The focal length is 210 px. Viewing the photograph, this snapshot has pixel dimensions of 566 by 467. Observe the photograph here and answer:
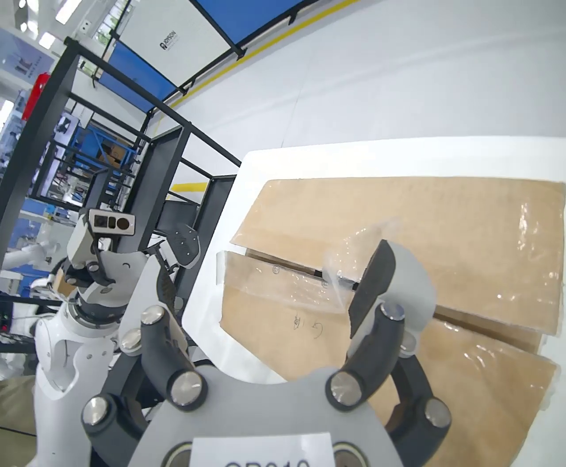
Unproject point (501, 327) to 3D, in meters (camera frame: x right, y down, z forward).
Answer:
(0.159, 0.068, 0.139)

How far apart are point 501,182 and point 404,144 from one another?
264mm

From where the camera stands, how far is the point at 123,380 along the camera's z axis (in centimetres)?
6.8

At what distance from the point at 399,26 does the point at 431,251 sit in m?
1.71

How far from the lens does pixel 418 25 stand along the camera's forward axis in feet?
3.60

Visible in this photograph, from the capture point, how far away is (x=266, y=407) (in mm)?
56

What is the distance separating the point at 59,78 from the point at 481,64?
1.55 m

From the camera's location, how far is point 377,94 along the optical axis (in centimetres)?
113.2

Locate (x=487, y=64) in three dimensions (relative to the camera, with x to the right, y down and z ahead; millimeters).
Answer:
(943, -745, 835)

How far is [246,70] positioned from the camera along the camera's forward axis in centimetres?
211.8

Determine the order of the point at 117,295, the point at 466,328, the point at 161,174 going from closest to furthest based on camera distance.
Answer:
the point at 466,328
the point at 117,295
the point at 161,174

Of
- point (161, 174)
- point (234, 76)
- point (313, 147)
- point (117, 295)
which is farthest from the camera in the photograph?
point (234, 76)

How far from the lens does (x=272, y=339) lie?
249mm

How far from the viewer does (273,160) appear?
1.985ft

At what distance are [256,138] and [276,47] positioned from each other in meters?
1.03

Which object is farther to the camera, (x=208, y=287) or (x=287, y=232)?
(x=208, y=287)

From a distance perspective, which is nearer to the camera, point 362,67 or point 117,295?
point 117,295

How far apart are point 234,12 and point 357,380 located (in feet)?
8.54

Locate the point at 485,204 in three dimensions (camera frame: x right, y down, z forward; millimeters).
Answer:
(166, -21, 161)

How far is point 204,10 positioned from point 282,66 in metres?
0.93

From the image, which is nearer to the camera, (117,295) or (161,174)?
(117,295)

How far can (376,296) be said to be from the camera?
78 millimetres

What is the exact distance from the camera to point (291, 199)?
293mm
